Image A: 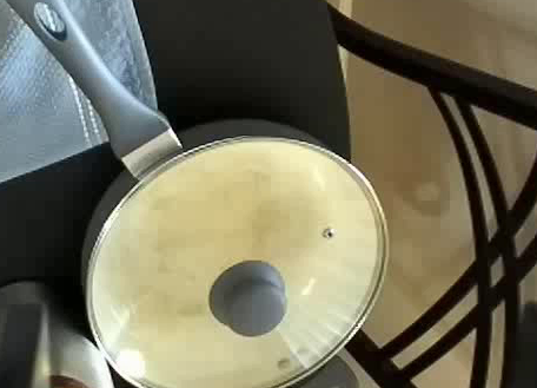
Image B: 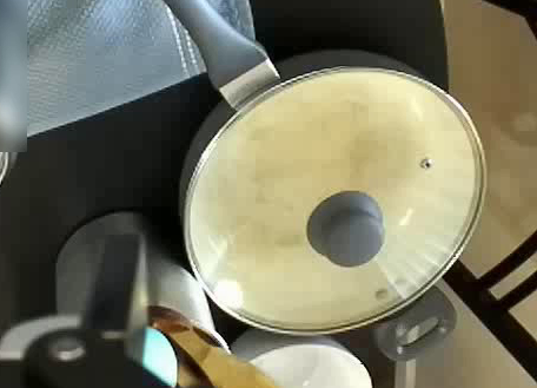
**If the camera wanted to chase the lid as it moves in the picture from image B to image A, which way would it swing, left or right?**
Left.

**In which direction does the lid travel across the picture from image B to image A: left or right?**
Left.

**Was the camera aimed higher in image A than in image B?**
Yes.

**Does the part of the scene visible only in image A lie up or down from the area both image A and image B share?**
Up.

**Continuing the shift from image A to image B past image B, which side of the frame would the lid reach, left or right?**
Right.

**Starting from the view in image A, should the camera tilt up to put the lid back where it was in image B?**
No.

